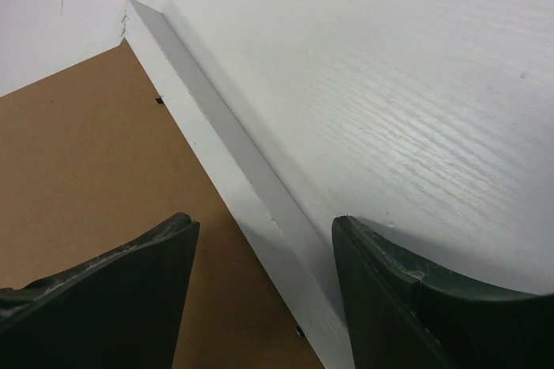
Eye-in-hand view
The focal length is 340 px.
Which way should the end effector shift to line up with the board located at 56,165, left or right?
From what I can see, left.

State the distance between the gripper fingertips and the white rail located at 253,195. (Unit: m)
approx 0.012 m

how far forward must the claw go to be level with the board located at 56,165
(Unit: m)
Approx. 0.045 m.

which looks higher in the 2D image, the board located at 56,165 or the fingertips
The board located at 56,165 is higher in the 2D image.

